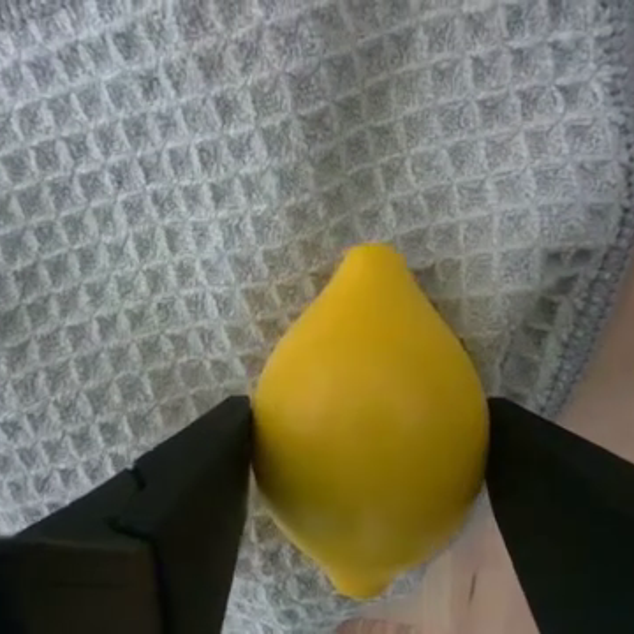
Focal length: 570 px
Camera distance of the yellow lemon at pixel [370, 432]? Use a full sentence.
The range from the camera to the yellow lemon at pixel [370, 432] is 89 millimeters.
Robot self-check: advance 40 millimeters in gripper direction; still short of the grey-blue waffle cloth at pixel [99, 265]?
no
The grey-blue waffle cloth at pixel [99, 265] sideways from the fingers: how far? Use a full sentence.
In the left-right direction, the grey-blue waffle cloth at pixel [99, 265] is displaced from the claw by 55 millimeters left.
